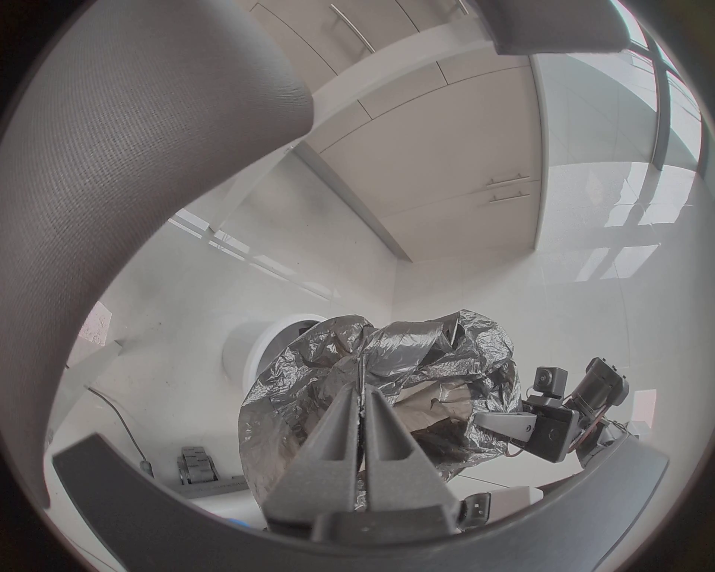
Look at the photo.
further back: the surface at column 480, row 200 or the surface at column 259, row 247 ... The surface at column 480, row 200.
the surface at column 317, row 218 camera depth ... 71.2 cm.
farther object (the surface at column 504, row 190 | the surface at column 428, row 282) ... The surface at column 428, row 282.
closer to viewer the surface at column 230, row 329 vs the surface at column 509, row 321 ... The surface at column 230, row 329.
